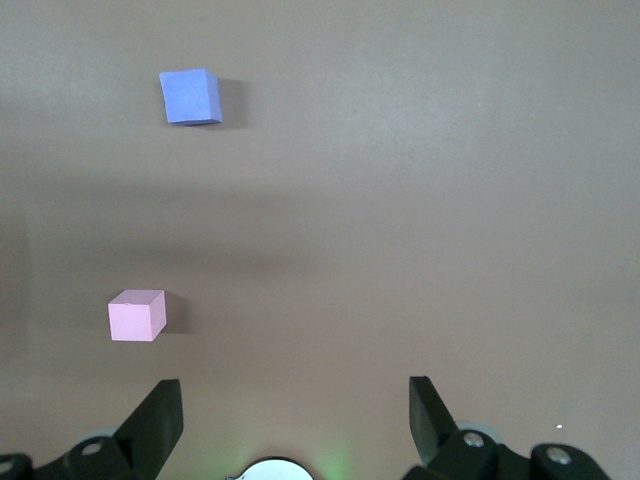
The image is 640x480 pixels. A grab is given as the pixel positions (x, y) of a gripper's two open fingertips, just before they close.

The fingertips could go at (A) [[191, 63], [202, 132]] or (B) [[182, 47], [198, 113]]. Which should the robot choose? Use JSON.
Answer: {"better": "A", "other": "finger_hits_object"}

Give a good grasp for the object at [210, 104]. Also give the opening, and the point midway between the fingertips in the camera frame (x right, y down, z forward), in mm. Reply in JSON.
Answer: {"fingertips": [[190, 63], [195, 133]], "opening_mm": 90, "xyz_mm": [-174, -192, 519]}

